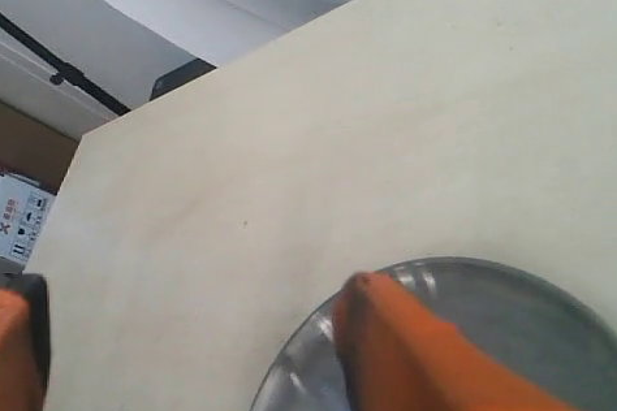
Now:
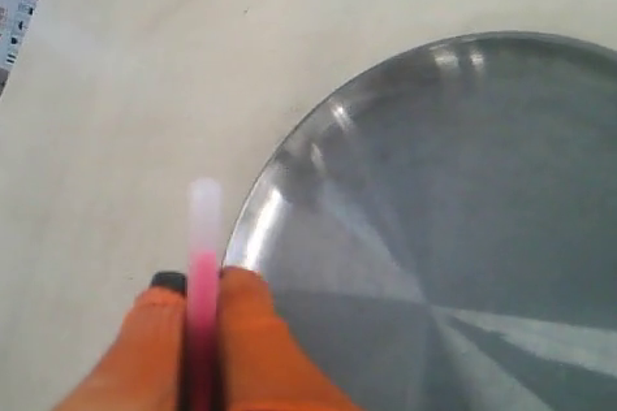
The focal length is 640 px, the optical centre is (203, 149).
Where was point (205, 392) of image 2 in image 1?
on the gripper
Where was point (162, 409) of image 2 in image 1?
on the gripper
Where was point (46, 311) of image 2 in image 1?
out of view
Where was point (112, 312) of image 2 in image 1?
out of view
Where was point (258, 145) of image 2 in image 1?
[260, 348]
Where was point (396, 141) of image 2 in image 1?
hidden
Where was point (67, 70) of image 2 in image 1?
[79, 269]
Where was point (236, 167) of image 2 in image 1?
[240, 369]
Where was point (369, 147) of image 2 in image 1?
hidden
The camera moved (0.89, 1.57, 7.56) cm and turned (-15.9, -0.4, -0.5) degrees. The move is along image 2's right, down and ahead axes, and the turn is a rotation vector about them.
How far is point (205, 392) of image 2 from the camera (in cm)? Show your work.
In image 1: it moves with the camera, so can't triangulate
Estimated depth: about 10.1 cm
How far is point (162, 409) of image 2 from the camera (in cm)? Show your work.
In image 1: it moves with the camera, so can't triangulate
Estimated depth: about 7.3 cm
